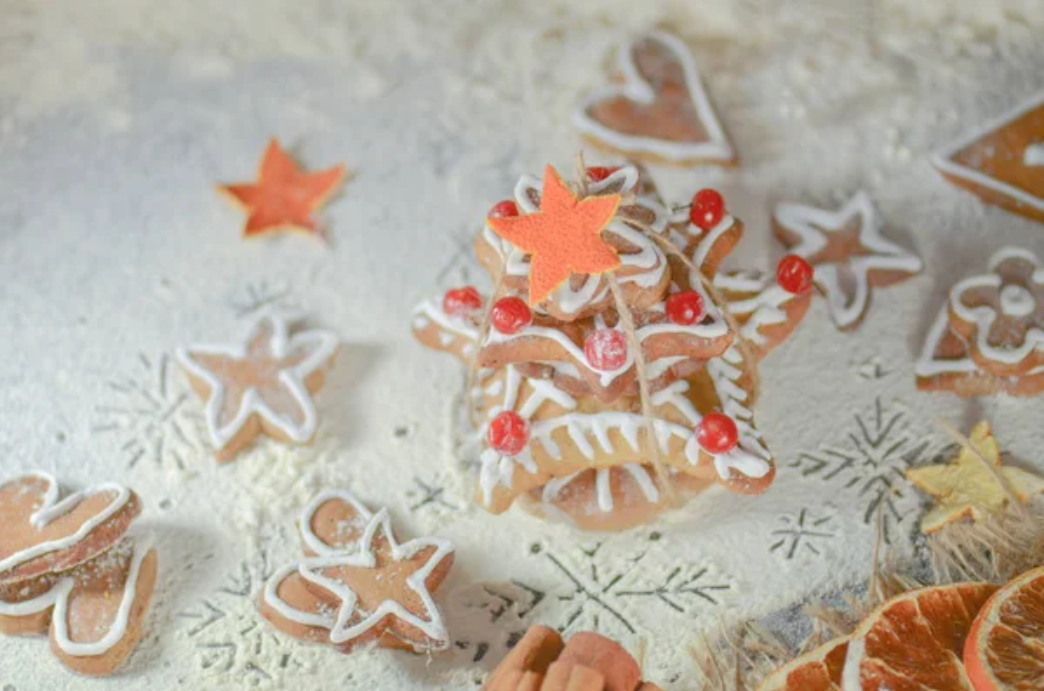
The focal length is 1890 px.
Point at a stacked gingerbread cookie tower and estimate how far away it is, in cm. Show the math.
Pixel: (611, 350)
Edge pixels: (611, 528), (615, 169)
Size in pixels = sqrt((615 - 611)^2 + (528 - 169)^2) = 359 px
Physical size: about 13.0 cm
Depth = focal length * physical size / size in pixels = 1890 * 13.0 / 359 = 68.4 cm
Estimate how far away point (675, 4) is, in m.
0.875
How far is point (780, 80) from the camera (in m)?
0.854
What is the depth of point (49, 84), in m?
0.867
